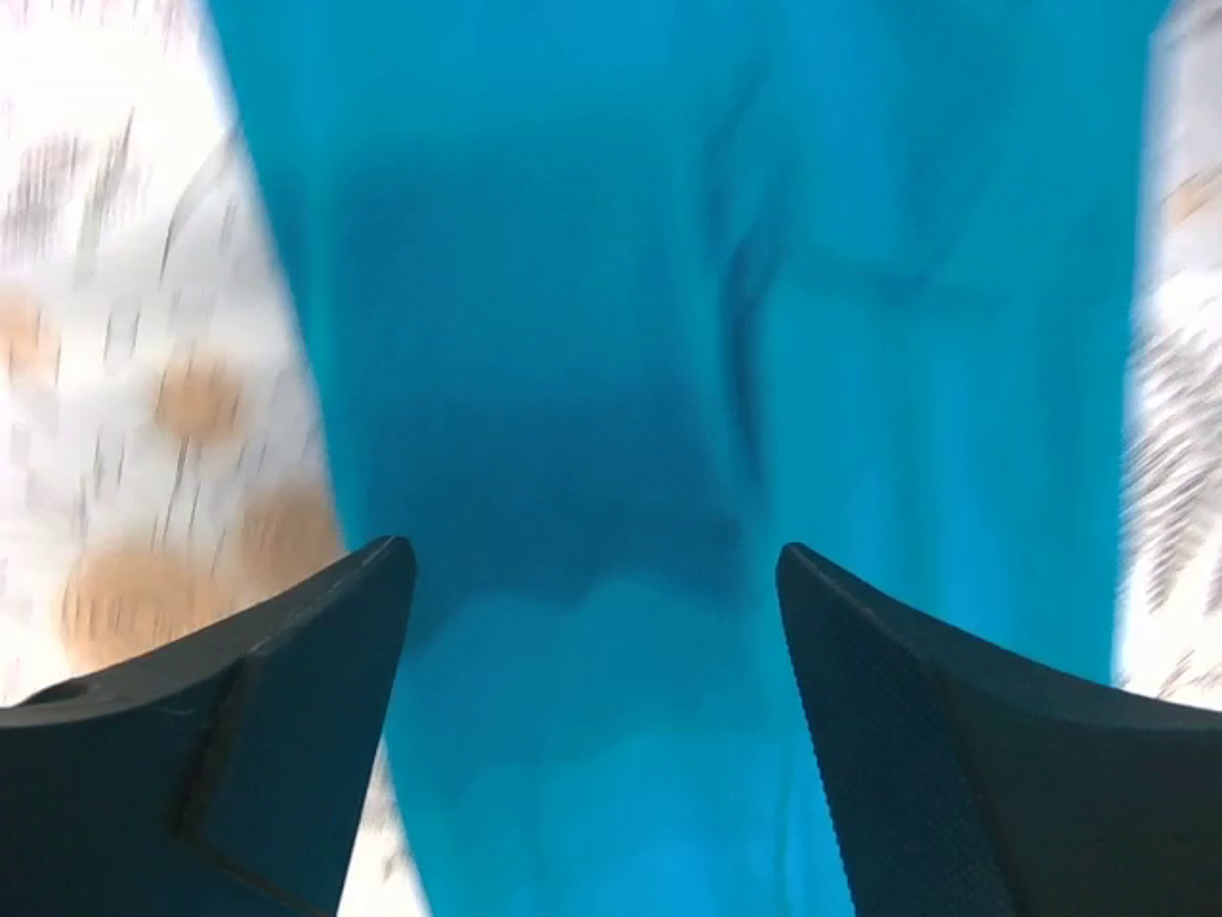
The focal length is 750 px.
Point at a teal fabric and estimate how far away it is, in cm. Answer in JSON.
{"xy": [676, 287], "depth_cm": 16.1}
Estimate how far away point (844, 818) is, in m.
0.107
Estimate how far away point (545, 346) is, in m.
0.161
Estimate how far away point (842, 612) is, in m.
0.107
